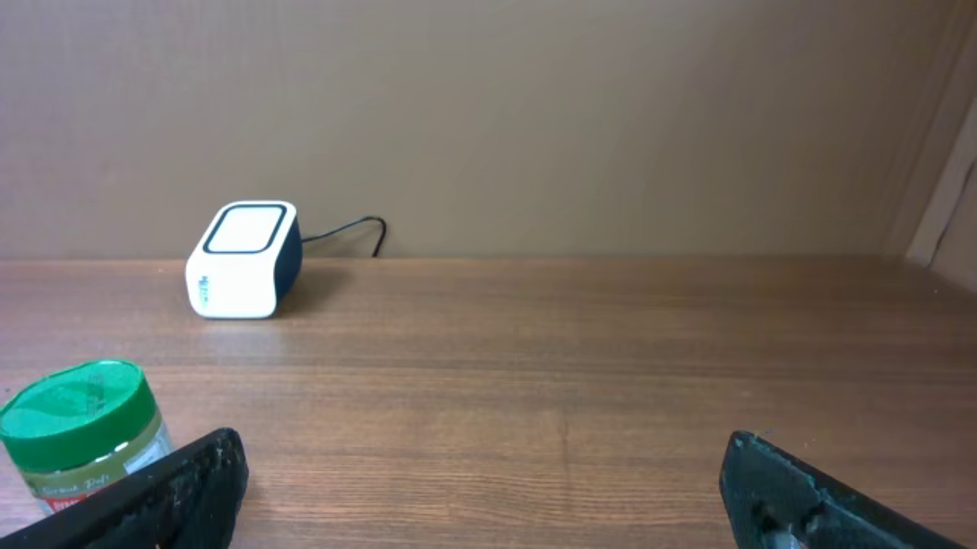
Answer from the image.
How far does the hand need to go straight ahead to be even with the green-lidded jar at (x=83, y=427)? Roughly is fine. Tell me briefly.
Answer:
121mm.
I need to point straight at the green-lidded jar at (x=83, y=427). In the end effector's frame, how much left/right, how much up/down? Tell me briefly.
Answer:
Move the gripper 205mm to the left and 104mm down.
